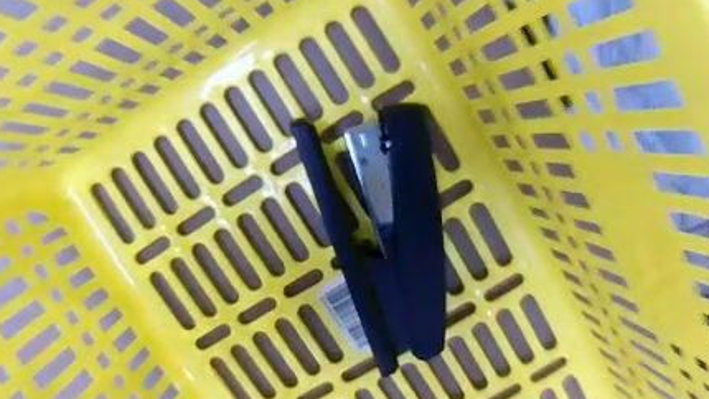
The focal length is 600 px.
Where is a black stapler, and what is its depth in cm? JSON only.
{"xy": [396, 277], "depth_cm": 25.9}
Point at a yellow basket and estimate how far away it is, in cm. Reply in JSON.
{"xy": [75, 35], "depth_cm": 16.3}
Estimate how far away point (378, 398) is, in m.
0.30
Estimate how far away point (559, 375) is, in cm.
29.5
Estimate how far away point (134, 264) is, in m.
0.29
